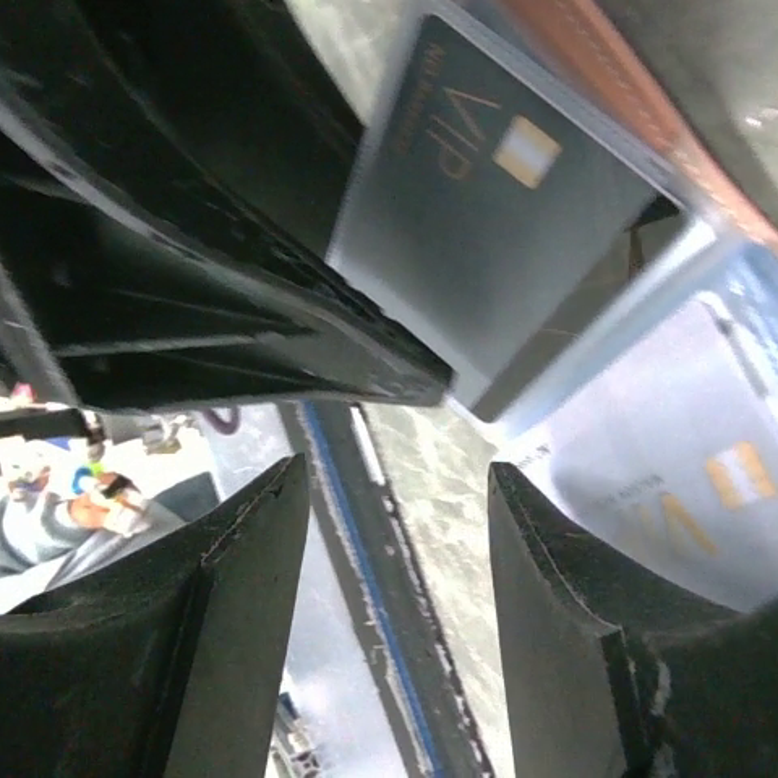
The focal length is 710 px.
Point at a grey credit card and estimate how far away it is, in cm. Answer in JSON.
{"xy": [491, 209], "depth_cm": 13.5}
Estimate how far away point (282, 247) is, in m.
0.126
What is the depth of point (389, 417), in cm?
26.6
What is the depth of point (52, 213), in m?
0.117
